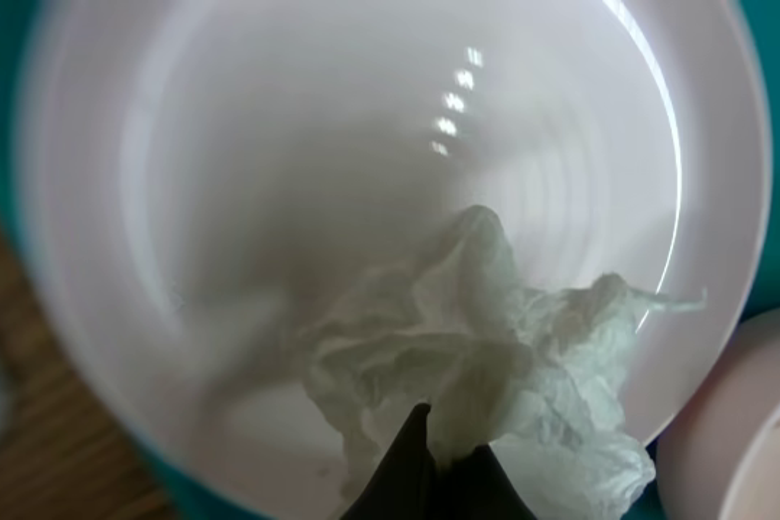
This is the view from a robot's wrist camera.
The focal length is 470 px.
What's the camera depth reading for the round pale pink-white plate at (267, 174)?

0.125 metres

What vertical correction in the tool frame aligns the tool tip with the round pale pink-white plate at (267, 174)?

Up by 0.038 metres

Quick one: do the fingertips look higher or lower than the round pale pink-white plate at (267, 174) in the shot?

Lower

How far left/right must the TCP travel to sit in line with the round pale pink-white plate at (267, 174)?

Left by 0.046 metres

